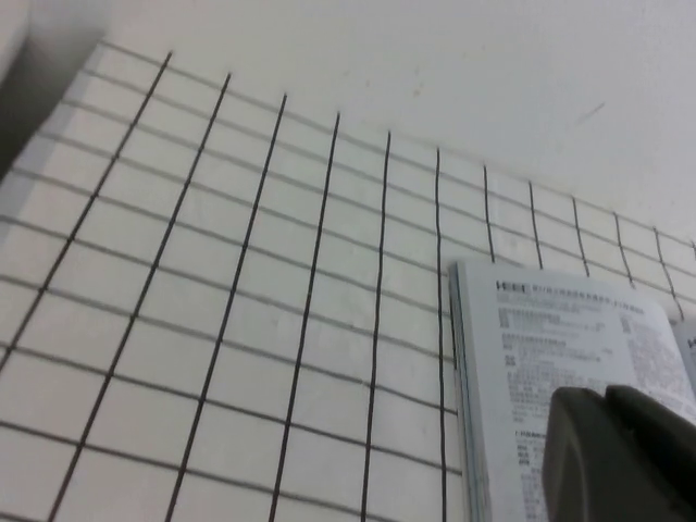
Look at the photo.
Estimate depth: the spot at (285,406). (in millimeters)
386mm

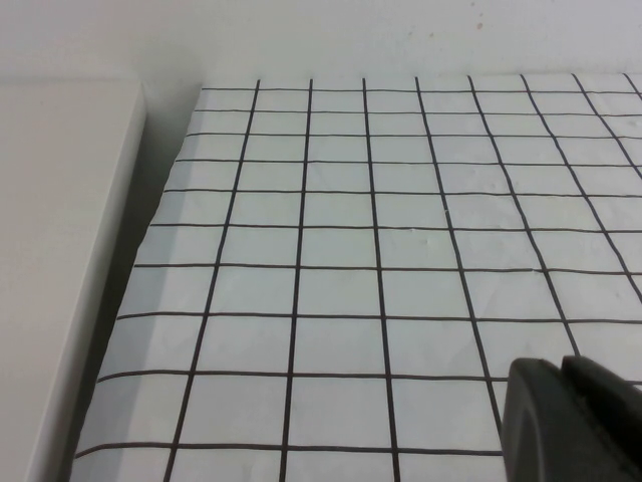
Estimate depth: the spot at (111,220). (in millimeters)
437mm

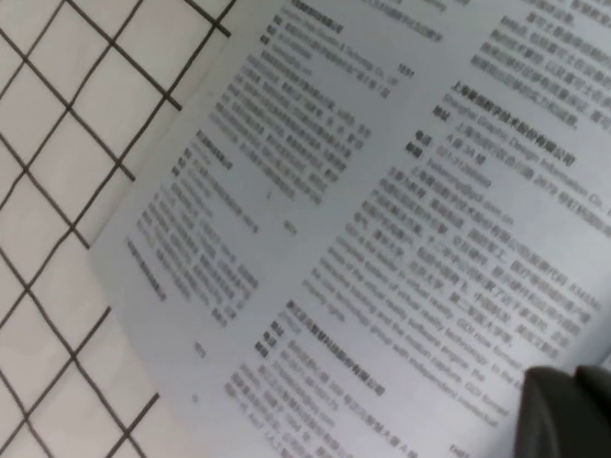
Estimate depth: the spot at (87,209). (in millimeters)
349mm

